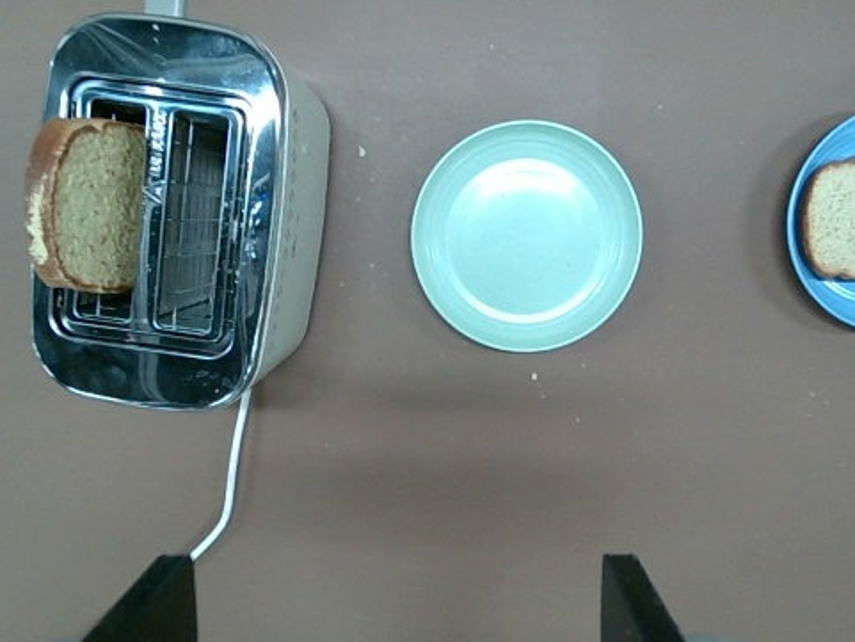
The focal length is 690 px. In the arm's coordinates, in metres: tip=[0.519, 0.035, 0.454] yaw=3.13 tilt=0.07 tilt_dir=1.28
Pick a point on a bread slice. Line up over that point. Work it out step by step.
Bread slice: pixel (89, 162)
Where the gripper would land: (442, 301)
Offset right in the picture ≈ -0.201 m
Offset up in the picture ≈ 0.115 m
Picture right, in the arm's axes = (cos(yaw), sin(yaw)) = (cos(3.13), sin(3.13)) = (-1.000, 0.012)
Picture up, in the arm's axes = (-sin(yaw), cos(yaw)) = (-0.012, -1.000)
Move = offset right × picture right + offset up × picture up = -0.201 × (-1.000, 0.012) + 0.115 × (-0.012, -1.000) = (0.200, -0.117) m
Target = tip + move = (0.519, 0.035) + (0.200, -0.117) = (0.719, -0.082) m
Length of the move = √(0.200² + (-0.117)²) = 0.232 m
Already lined up (within 0.02 m)? 0.232 ≥ 0.02, so no
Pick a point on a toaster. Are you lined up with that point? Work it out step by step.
Toaster: pixel (215, 308)
Where the gripper would land: (442, 301)
Offset right in the picture ≈ -0.141 m
Offset up in the picture ≈ 0.022 m
Picture right, in the arm's axes = (cos(yaw), sin(yaw)) = (cos(3.13), sin(3.13)) = (-1.000, 0.012)
Picture up, in the arm's axes = (-sin(yaw), cos(yaw)) = (-0.012, -1.000)
Move = offset right × picture right + offset up × picture up = -0.141 × (-1.000, 0.012) + 0.022 × (-0.012, -1.000) = (0.141, -0.024) m
Target = tip + move = (0.519, 0.035) + (0.141, -0.024) = (0.660, 0.011) m
Length of the move = √(0.141² + (-0.024)²) = 0.143 m
Lined up (within 0.02 m)? 0.143 ≥ 0.02, so no
